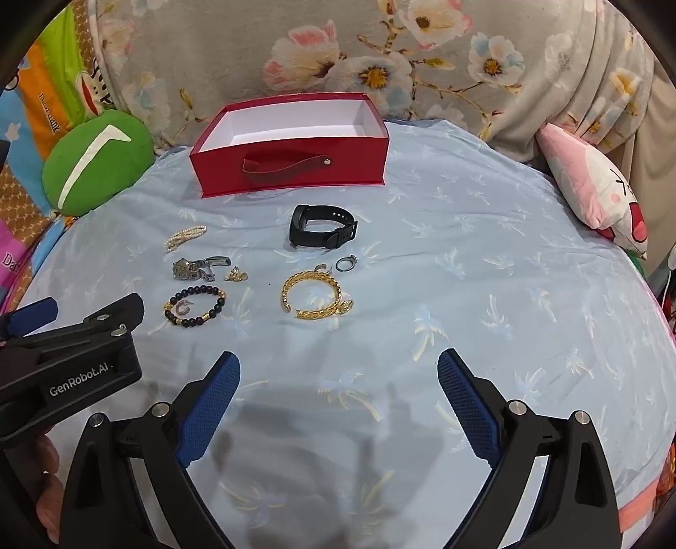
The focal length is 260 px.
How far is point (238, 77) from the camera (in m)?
0.447
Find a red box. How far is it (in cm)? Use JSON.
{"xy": [303, 139], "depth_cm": 34.5}
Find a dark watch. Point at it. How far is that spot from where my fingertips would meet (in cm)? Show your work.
Where the fingertips would meet: pixel (342, 356), depth: about 12.9 cm
Dark watch: pixel (334, 239), depth: about 29.8 cm
Ahead = object depth - fingertip depth = 29.8 - 12.9 = 16.9 cm
Right of the fingertips: about -0.7 cm
Down from the fingertips: about -8.8 cm
Straight-line distance = sqrt(ahead^2 + right^2 + down^2) = sqrt(16.9^2 + (-0.7)^2 + (-8.8)^2) = 19.1 cm
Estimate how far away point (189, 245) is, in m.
0.316
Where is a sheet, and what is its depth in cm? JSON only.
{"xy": [339, 443], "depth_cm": 16.7}
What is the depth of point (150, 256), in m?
0.301
